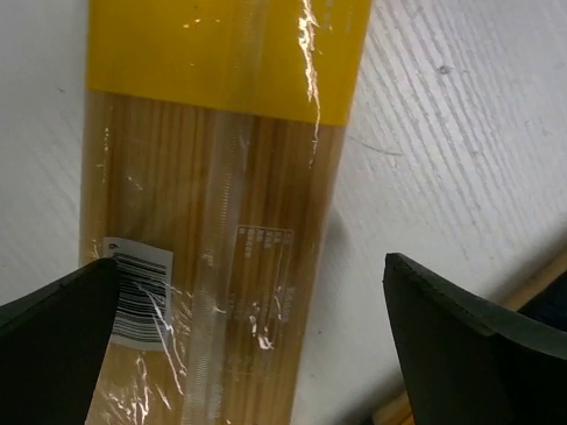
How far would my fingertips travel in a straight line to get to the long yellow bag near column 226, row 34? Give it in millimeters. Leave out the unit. 70
